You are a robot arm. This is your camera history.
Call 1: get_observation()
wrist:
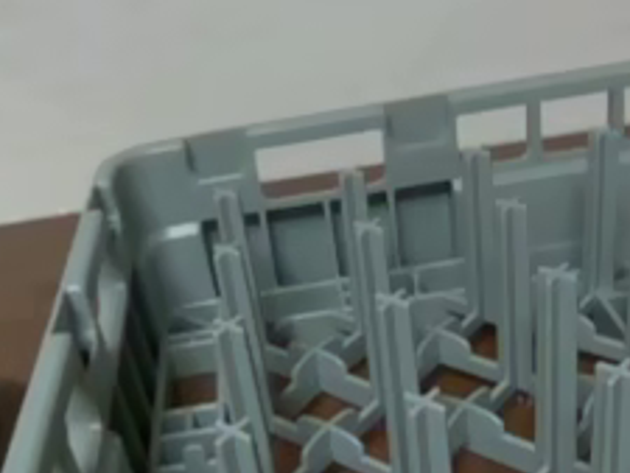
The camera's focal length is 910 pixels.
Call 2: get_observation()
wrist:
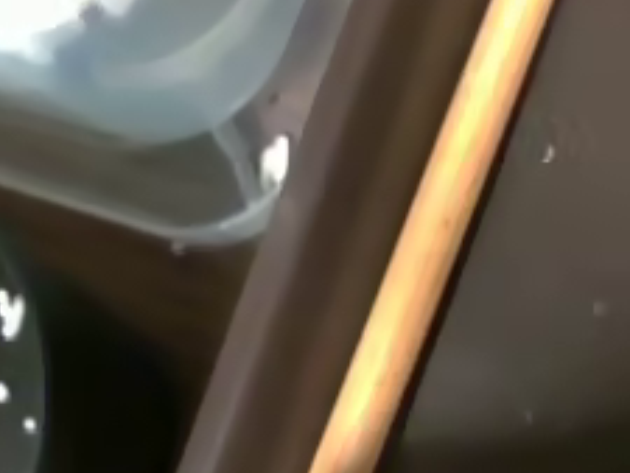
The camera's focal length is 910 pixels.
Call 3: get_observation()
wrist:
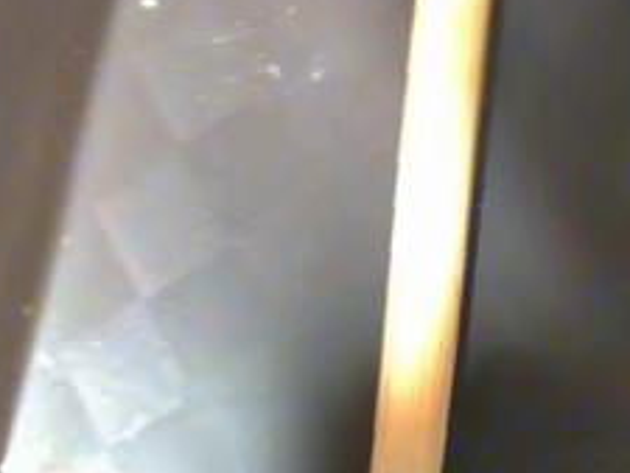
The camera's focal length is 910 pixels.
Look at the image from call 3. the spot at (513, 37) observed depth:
9.9 centimeters
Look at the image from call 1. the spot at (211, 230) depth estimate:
44.1 centimeters
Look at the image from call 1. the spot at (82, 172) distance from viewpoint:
61.6 centimeters
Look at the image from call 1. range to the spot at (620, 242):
43.5 centimeters
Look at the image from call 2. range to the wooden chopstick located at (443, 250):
11.8 centimeters
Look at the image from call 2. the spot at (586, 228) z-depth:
11.6 centimeters
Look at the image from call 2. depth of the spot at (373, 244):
11.9 centimeters
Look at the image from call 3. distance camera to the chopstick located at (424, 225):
9.7 centimeters
